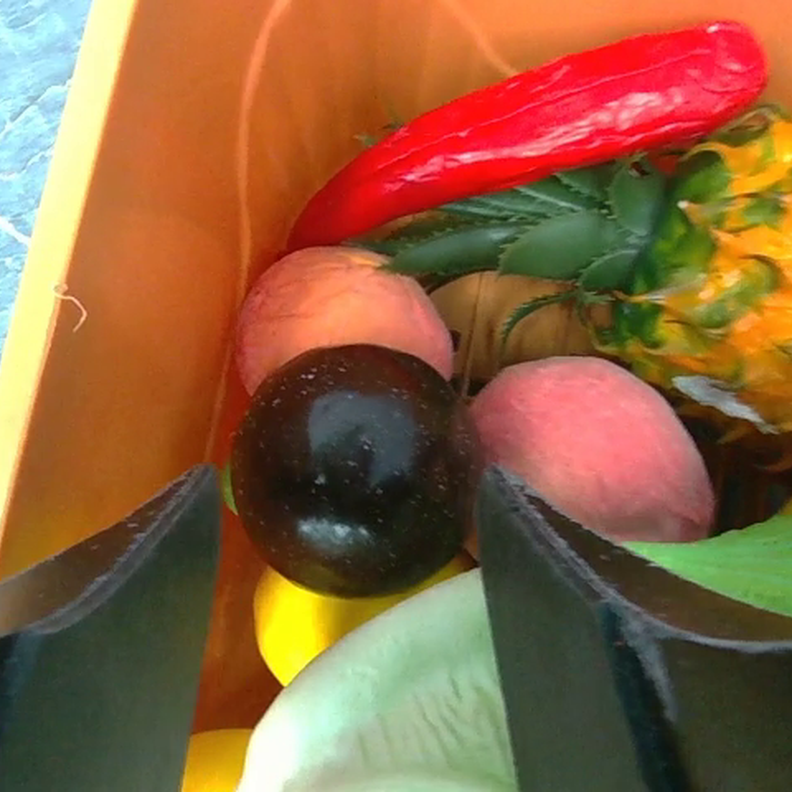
If the red chilli were reflected across the gripper in the camera view, which side of the gripper would it end up on, left or right?
Answer: left
Sorting detections by x descending, would the red chilli come before or after an object sitting exactly at the image centre?
Answer: before
